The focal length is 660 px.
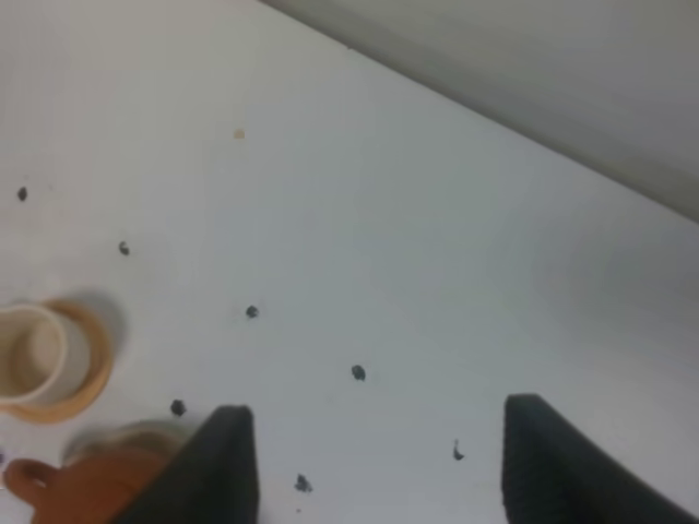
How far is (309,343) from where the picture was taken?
0.41 m

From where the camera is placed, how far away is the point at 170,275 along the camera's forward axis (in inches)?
16.55

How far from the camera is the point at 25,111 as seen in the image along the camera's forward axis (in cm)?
45.1

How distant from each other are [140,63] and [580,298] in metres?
0.33

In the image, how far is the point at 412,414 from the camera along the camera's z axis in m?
0.40

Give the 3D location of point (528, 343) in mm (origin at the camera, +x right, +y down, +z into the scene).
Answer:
(107, 49, 406)

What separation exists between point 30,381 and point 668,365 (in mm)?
380

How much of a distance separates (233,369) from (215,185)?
4.79 inches

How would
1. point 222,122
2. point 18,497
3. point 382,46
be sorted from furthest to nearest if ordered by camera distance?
point 382,46 > point 222,122 > point 18,497

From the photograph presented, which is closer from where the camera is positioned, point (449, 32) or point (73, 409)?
point (73, 409)

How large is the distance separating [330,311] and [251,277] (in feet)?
0.18

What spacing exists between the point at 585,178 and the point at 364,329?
0.17 meters

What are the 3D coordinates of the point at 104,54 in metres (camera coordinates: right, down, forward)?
(-0.171, -0.144, 0.463)

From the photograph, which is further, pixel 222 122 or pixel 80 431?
pixel 222 122

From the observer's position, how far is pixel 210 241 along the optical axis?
0.43 m

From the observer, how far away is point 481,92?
0.49 m

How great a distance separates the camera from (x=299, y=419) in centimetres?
39.5

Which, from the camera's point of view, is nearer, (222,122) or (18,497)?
(18,497)

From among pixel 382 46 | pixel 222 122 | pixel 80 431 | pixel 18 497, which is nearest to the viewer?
pixel 18 497

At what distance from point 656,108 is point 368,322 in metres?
0.22

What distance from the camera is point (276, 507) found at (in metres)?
0.38

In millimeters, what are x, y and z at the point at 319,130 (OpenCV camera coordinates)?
(-22, -89, 447)

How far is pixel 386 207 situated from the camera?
431 mm
